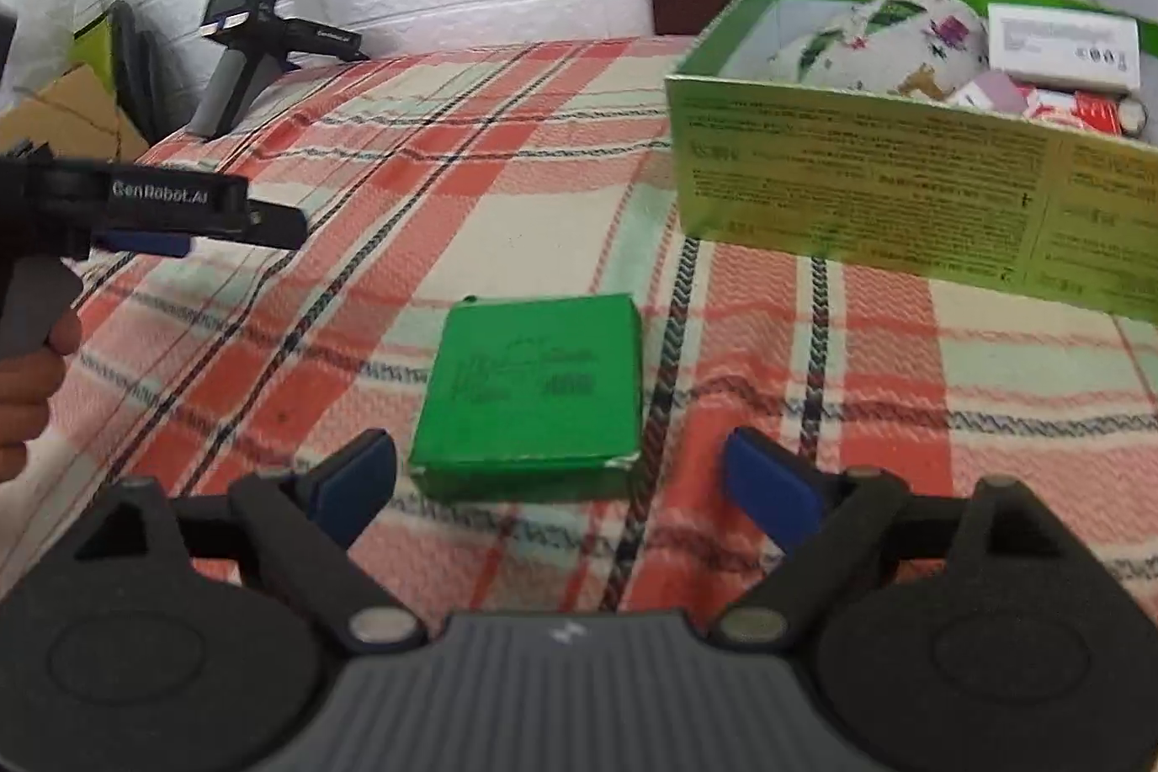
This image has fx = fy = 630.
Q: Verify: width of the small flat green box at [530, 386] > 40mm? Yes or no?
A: yes
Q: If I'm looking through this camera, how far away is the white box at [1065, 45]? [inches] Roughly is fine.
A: approx. 7in
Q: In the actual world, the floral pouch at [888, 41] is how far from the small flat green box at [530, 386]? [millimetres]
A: approx. 208mm
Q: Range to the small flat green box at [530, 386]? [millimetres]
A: approx. 167mm
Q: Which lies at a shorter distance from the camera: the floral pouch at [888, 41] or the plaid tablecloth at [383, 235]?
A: the floral pouch
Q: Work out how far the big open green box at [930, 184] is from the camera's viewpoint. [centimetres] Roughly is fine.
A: approx. 18cm
